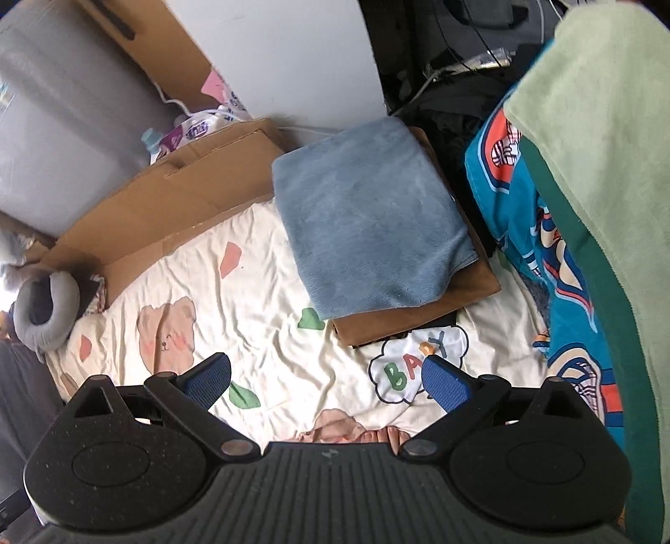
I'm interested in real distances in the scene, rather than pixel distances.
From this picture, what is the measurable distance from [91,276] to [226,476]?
107.3cm

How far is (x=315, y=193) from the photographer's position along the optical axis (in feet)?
1.51

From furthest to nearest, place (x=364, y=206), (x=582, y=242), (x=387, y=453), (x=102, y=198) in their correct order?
1. (x=102, y=198)
2. (x=364, y=206)
3. (x=582, y=242)
4. (x=387, y=453)

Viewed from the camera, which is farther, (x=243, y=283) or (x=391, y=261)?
(x=243, y=283)

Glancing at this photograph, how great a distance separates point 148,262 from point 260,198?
0.39m

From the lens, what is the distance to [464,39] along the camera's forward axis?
1.496ft

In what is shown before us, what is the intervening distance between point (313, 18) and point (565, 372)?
2.155 feet

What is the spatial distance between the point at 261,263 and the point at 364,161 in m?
0.30

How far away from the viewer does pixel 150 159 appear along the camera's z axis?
2.060ft

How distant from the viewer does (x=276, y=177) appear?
1.585ft

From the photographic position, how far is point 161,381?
3.22 inches

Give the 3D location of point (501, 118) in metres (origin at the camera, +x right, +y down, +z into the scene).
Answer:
(0.204, -0.204, 0.301)

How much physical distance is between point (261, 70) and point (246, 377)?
1.793 feet

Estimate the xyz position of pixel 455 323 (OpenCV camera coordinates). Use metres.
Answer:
(0.200, 0.060, 0.489)

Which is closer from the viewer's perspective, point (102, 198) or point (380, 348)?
point (380, 348)

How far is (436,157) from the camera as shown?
471 millimetres

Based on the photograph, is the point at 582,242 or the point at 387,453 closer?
the point at 387,453

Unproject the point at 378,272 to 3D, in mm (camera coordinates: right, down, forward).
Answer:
(61, -19, 424)

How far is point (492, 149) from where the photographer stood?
0.34 meters

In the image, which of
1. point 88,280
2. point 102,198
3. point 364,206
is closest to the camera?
point 364,206

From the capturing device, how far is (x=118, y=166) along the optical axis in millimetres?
564

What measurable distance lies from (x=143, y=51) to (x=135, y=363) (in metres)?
0.79

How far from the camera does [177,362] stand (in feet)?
2.09
